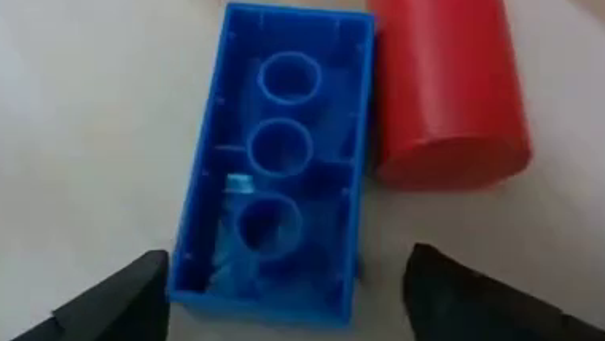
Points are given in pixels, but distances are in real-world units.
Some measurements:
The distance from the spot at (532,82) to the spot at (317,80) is 63 millimeters.
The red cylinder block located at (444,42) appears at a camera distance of 105 millimeters.
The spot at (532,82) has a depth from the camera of 135 millimeters.
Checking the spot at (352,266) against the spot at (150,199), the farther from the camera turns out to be the spot at (150,199).
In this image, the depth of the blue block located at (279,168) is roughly 101 millimeters.
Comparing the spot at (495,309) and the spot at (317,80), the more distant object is the spot at (317,80).
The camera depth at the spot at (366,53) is 106 millimeters.
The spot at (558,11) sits 144 millimeters from the camera.
